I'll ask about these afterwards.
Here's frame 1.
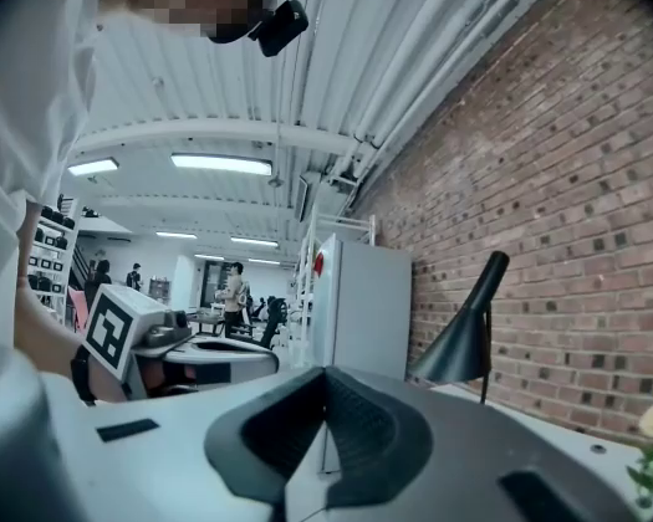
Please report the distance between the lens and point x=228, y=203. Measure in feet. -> 10.9
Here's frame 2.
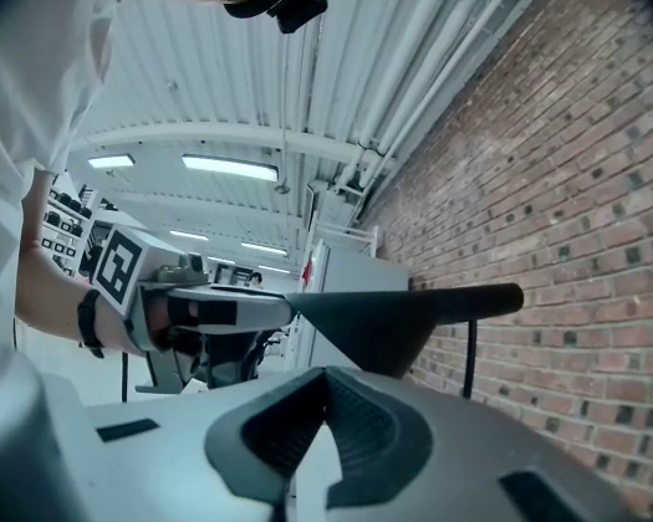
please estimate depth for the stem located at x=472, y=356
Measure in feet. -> 0.6
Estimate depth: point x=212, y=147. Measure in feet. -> 6.7
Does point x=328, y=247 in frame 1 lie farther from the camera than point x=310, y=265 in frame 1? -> Nope.
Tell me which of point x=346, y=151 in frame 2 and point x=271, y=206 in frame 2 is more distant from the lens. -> point x=271, y=206 in frame 2
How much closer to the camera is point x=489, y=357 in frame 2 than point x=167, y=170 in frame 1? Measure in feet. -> 6.0
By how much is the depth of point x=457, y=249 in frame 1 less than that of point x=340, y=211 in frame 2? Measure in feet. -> 5.6
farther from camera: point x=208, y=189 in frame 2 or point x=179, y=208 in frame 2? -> point x=179, y=208 in frame 2
